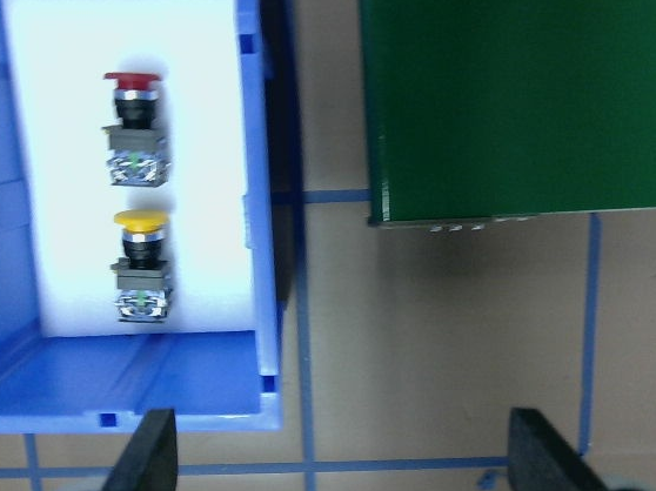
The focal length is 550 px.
In gripper-forward terms, how far away is the yellow cap from the tips in meters? Just the number.
0.222

Teleop check — nudging the hand 0.14 meters forward, would it still be short of the blue bin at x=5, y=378? Reply YES or NO.
YES

If you want to line up with the blue bin, is it a left or a right move?
left

Do I correct left or right to get aligned with the yellow cap?
left

